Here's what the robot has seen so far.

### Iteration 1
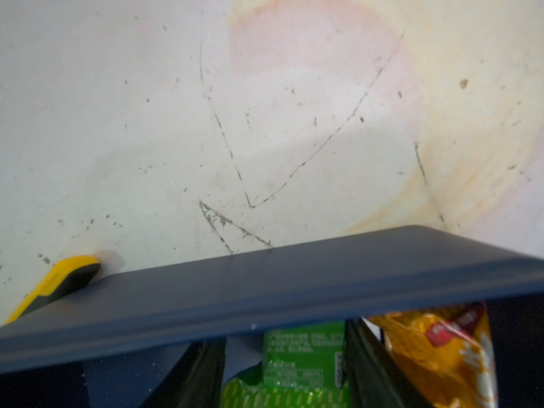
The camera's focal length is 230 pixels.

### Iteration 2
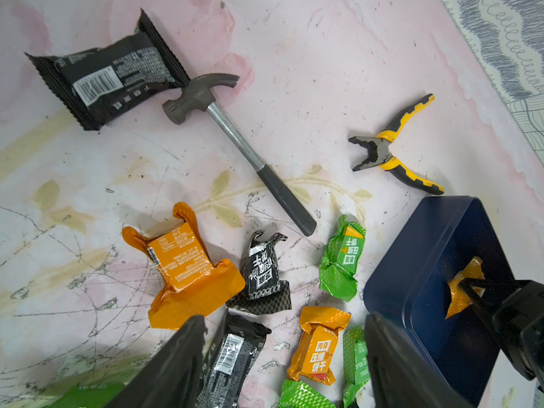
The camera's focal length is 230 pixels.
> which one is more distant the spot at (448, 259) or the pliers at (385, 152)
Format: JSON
{"estimate": "spot at (448, 259)"}
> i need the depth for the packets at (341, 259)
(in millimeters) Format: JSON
{"estimate_mm": 233}

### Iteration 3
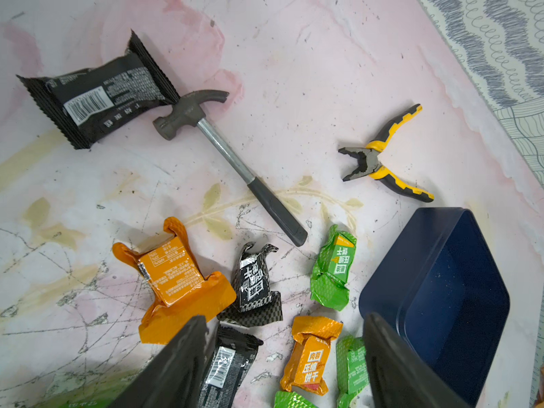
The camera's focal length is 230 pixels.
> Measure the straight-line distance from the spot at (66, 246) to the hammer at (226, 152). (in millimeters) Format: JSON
{"estimate_mm": 130}
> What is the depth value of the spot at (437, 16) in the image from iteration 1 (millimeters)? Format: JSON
{"estimate_mm": 98}

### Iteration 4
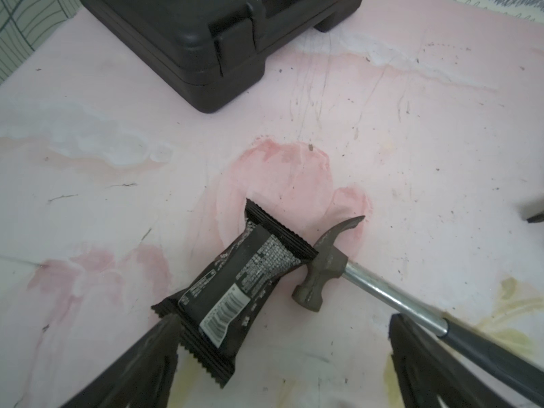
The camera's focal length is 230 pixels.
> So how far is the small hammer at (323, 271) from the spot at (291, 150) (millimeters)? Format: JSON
{"estimate_mm": 94}

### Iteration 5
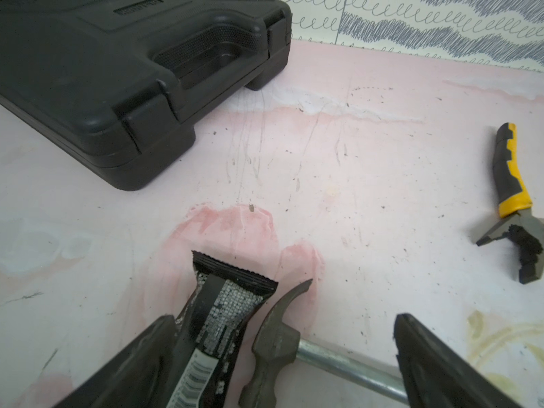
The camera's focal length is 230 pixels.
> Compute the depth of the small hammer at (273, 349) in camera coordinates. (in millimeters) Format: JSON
{"estimate_mm": 117}
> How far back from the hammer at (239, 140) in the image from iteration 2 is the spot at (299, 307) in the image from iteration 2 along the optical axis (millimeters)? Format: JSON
{"estimate_mm": 36}
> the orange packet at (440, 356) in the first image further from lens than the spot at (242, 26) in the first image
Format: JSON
{"estimate": false}
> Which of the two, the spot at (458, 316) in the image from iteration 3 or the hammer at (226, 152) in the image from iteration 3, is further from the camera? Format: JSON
{"estimate": "spot at (458, 316) in the image from iteration 3"}
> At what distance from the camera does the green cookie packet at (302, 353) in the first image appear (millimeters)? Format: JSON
{"estimate_mm": 85}
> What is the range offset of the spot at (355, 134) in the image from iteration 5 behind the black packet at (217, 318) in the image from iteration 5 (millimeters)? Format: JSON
{"estimate_mm": 111}
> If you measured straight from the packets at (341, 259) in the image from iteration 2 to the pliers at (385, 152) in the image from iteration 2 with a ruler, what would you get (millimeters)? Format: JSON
{"estimate_mm": 134}
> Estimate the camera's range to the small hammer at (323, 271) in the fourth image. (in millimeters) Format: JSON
{"estimate_mm": 134}
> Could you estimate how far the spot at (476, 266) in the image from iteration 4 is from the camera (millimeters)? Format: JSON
{"estimate_mm": 154}
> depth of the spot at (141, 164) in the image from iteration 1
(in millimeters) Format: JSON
{"estimate_mm": 113}
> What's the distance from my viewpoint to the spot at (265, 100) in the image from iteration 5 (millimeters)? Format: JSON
{"estimate_mm": 253}
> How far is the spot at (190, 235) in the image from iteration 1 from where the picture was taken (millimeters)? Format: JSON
{"estimate_mm": 113}
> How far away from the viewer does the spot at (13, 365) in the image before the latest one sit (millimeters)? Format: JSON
{"estimate_mm": 126}
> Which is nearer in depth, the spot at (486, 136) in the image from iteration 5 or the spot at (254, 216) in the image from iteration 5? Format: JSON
{"estimate": "spot at (254, 216) in the image from iteration 5"}
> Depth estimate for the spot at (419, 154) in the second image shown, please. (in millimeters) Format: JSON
{"estimate_mm": 318}
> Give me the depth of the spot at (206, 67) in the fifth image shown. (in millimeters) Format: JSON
{"estimate_mm": 225}
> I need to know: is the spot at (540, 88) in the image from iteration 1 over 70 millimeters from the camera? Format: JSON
{"estimate": true}
